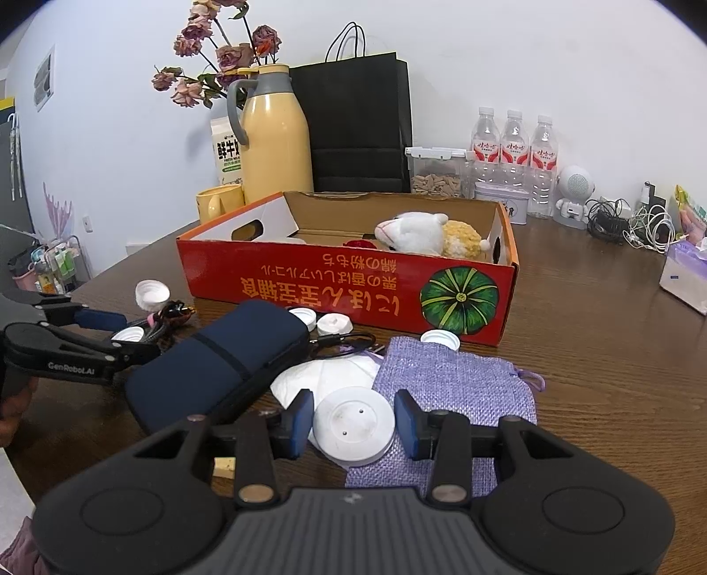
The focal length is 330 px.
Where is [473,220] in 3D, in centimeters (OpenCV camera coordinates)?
(16.0, -13.4, 40.8)

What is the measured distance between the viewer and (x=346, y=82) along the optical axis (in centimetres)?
53.5

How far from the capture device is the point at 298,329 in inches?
9.52

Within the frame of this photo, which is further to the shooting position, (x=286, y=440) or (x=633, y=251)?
(x=633, y=251)

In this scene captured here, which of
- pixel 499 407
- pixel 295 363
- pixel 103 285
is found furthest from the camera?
pixel 103 285

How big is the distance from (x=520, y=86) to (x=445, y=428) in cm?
74.2

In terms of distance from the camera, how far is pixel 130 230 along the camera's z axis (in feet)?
3.745

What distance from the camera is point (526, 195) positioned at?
518 millimetres

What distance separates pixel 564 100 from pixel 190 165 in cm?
105.3

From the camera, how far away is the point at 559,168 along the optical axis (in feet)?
1.813

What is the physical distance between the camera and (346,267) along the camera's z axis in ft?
0.833

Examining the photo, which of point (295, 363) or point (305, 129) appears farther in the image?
point (305, 129)

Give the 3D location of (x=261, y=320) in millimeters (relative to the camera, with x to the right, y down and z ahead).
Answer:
(-70, 0, 241)

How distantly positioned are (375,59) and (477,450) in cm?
66.6

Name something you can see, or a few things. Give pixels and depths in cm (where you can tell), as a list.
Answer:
- purple cloth pouch [455,389]: 17.9 cm
- white round disc [354,425]: 13.2 cm
- tissue pack [687,274]

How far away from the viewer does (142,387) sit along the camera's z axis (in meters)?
0.170

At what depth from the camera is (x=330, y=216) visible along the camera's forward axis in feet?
1.580

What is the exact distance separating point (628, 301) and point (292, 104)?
2.034 feet
